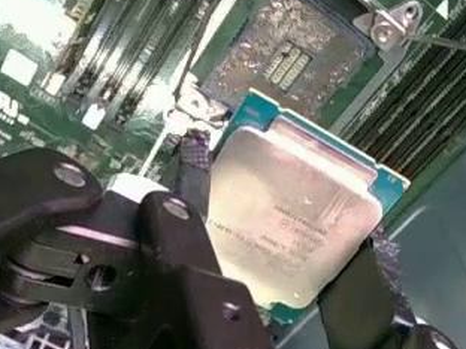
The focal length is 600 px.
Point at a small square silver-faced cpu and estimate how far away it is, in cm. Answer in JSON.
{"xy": [306, 193], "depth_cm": 14.0}
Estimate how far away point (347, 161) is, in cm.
14.1
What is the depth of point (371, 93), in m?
0.257
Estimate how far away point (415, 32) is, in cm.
24.4
